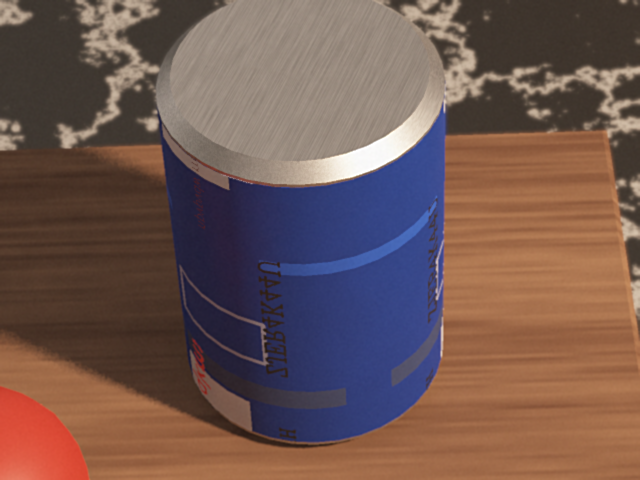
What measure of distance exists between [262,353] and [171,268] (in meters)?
0.087

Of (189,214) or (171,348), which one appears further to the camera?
(171,348)

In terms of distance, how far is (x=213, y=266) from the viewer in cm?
53.6

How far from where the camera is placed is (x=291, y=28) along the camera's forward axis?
0.537 metres

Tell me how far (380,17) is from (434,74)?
2.5 centimetres

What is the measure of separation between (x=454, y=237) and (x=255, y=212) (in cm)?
13.6

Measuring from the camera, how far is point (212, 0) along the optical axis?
5.535ft

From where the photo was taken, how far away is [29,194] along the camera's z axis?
2.146ft

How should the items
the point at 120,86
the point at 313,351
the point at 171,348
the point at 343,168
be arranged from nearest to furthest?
the point at 343,168 < the point at 313,351 < the point at 171,348 < the point at 120,86

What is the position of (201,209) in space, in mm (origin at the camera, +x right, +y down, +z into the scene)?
(-30, -8, 523)

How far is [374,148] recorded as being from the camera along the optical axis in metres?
0.506

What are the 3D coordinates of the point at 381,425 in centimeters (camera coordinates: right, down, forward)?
(1.7, 5.2, 57.8)

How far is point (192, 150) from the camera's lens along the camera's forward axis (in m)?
0.511

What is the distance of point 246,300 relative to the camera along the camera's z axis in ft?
1.766

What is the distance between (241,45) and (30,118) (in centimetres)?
108.4

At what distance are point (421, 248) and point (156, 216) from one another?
0.427 ft

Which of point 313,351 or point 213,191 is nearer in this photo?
point 213,191

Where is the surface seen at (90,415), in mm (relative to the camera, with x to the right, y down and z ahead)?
(-66, 50, 591)

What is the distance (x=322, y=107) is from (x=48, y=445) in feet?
0.361

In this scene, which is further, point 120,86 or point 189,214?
point 120,86

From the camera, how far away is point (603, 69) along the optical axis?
161.2 centimetres

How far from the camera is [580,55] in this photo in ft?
5.330

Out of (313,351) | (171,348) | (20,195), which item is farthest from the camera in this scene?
(20,195)
